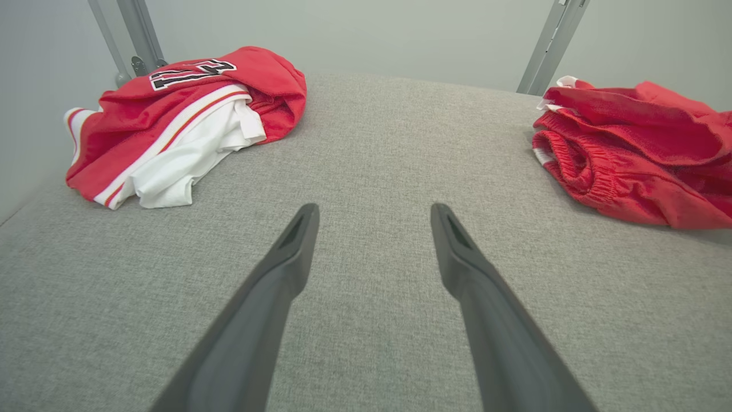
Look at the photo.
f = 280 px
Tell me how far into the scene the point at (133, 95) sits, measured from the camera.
0.227 m
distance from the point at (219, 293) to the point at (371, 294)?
0.091 m
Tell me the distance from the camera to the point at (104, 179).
0.204 m
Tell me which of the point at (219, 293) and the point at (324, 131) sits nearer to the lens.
the point at (219, 293)
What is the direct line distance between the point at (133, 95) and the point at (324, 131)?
0.164 m
